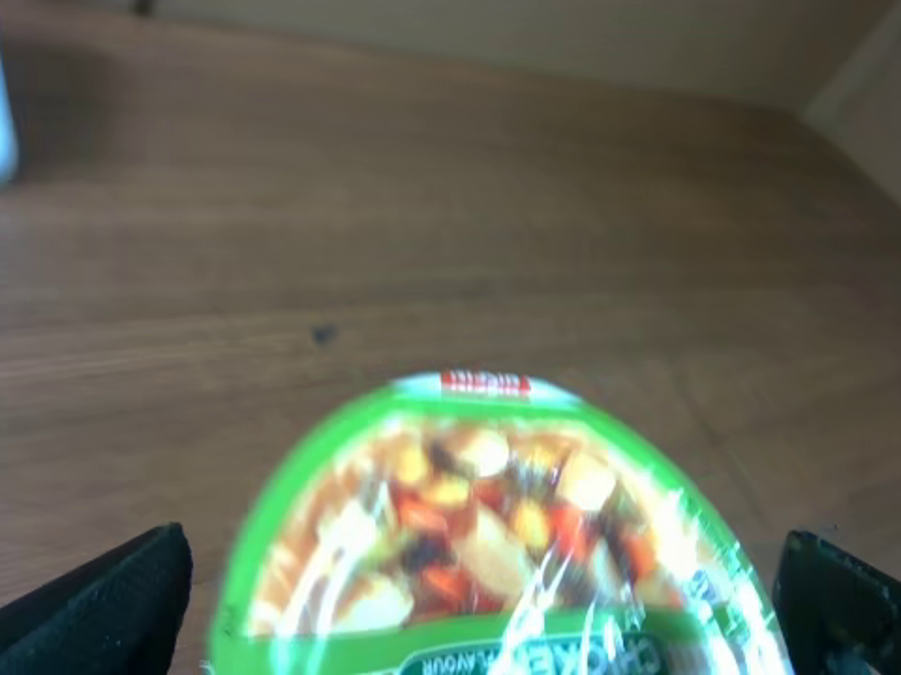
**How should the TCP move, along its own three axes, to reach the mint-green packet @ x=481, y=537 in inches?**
right 0.0 inches / up 0.1 inches / forward 0.1 inches

